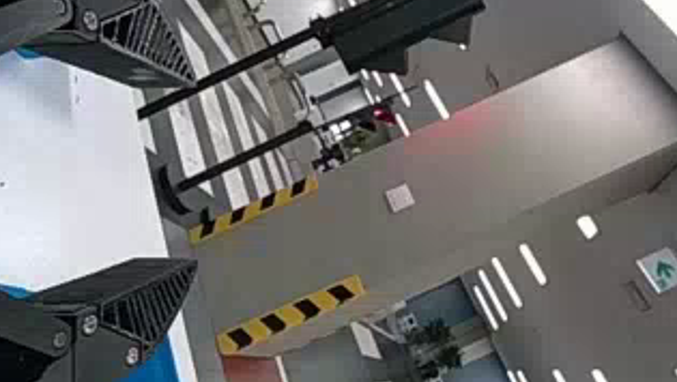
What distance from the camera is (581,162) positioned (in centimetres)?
232.2

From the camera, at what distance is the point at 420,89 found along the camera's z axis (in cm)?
753.0

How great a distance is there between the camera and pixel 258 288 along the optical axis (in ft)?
8.149

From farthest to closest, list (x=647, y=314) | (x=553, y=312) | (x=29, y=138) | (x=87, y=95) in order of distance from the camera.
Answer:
1. (x=553, y=312)
2. (x=647, y=314)
3. (x=87, y=95)
4. (x=29, y=138)

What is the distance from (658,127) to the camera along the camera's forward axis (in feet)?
7.514

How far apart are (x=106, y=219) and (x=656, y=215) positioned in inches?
134.48

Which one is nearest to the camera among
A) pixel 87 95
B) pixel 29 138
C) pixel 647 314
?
pixel 29 138

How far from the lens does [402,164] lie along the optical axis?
255.6cm

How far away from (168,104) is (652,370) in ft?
14.931

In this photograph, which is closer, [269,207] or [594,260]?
[269,207]

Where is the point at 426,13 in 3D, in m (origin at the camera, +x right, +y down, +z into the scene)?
(0.400, -0.807, 2.071)

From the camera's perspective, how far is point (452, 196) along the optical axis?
2.421m

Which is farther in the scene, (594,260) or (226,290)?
(594,260)

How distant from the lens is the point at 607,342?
486.9cm

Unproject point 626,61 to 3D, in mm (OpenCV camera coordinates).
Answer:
(1576, -712, 2464)

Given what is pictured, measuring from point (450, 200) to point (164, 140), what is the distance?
5.950 ft

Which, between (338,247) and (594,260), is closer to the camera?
(338,247)

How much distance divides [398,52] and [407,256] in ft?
3.312

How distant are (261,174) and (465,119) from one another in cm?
297.6

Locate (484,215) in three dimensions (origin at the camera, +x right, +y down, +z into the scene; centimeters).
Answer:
(73.8, 12.3, 234.5)

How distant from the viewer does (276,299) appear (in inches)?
96.16

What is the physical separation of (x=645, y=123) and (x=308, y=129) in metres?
1.817

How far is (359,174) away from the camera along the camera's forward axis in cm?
259.2
